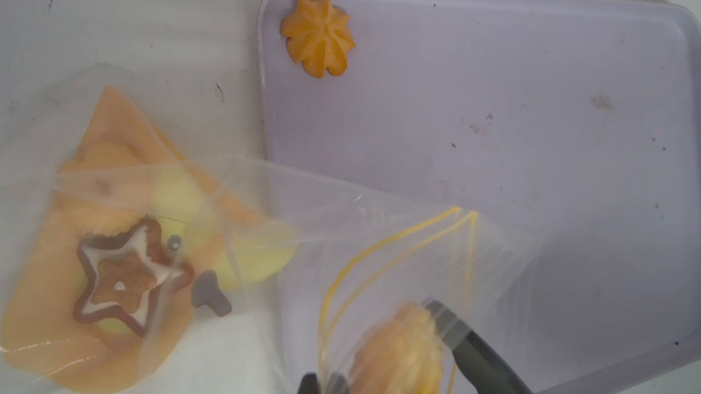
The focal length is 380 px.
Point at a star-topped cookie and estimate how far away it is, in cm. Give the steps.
Location: (130, 269)
Opposite edges: (80, 261), (185, 286)
Size in the image = √((185 − 80)² + (286 − 261)²) = 108 px
Actual size ≈ 5.0 cm
Distance from the camera = focal length × actual size / size in the image = 380 × 5.0 / 108 = 17.6 cm
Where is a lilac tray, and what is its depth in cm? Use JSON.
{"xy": [522, 104], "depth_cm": 28.4}
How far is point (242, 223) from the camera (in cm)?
20.5
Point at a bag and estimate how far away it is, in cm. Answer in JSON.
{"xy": [122, 302], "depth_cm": 18.5}
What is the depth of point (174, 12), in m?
0.21
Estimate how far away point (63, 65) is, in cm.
18.9
